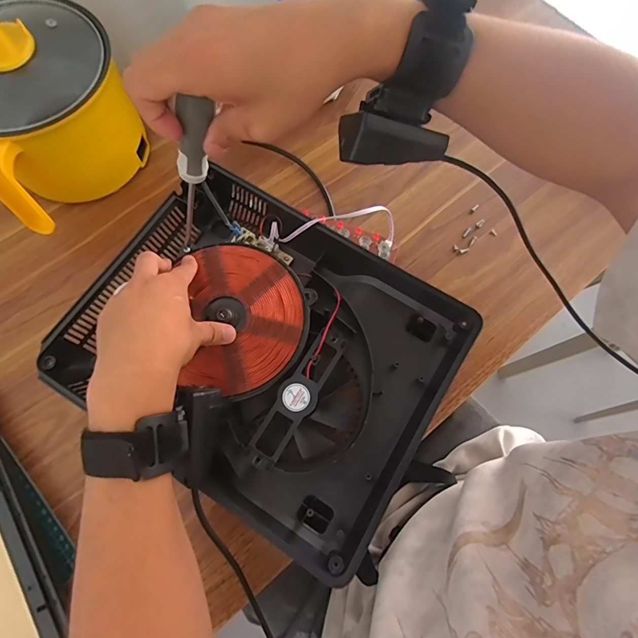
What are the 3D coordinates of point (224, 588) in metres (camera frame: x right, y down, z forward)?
(-0.087, 0.250, 0.358)

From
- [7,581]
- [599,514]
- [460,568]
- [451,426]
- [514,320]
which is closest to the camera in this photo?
[599,514]

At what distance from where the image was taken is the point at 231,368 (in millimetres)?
359

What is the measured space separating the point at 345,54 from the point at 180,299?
19.9cm

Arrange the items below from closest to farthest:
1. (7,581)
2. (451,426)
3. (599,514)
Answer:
(599,514), (7,581), (451,426)

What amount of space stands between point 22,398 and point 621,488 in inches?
20.40

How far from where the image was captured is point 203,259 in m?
0.392

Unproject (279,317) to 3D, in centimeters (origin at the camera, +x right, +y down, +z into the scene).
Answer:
(-3.9, -0.1, 37.5)

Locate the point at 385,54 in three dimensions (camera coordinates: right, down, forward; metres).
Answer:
(0.036, -0.142, 0.207)

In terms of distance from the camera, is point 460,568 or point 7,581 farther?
point 7,581

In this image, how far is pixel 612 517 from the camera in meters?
0.226

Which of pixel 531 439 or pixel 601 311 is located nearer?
pixel 601 311

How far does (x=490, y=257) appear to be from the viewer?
45.4cm

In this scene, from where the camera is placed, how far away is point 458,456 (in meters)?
0.485

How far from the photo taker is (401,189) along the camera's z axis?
1.572ft

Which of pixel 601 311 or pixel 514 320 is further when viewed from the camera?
pixel 514 320

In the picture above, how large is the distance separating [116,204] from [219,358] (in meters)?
0.255

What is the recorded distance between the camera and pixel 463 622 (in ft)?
0.789

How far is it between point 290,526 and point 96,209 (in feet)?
1.365

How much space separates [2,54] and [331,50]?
33.9 cm

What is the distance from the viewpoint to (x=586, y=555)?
0.213m

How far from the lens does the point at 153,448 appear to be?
0.230m

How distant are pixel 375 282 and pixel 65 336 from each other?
0.312 m
